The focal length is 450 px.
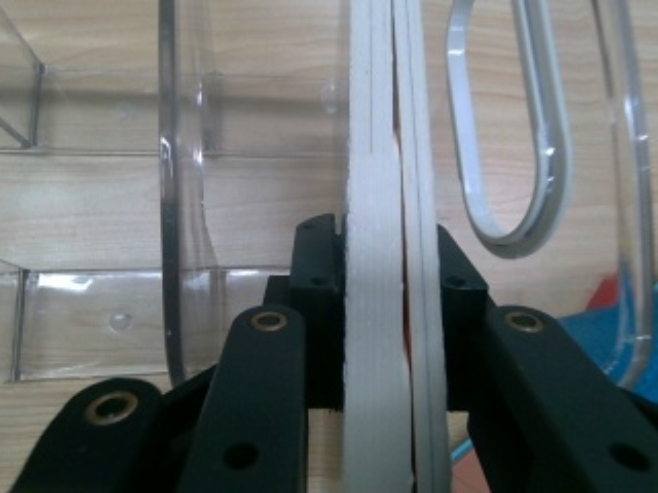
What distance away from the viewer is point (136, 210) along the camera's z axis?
20.6 centimetres

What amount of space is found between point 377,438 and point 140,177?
18.1 cm

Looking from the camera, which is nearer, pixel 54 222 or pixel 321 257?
pixel 321 257

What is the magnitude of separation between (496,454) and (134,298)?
0.558ft

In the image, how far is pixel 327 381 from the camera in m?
0.082

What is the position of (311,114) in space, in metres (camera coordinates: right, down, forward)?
(-0.009, -0.068, 0.228)

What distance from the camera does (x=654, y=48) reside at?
0.902 feet

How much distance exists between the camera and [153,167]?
21.1 centimetres

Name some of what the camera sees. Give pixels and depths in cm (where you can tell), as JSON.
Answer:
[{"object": "transparent divider", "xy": [179, 185]}, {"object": "oval handle cut-out", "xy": [547, 134], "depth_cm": 9.5}]

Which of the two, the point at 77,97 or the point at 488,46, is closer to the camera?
the point at 77,97

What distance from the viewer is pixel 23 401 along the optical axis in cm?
18.4

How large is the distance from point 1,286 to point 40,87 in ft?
0.312

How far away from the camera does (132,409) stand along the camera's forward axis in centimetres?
6.0

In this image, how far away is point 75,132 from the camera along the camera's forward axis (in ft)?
0.681

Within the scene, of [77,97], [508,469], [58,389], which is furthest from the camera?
[77,97]

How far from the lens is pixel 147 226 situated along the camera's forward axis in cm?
20.5

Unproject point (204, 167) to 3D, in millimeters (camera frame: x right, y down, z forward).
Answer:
(-60, -38, 215)
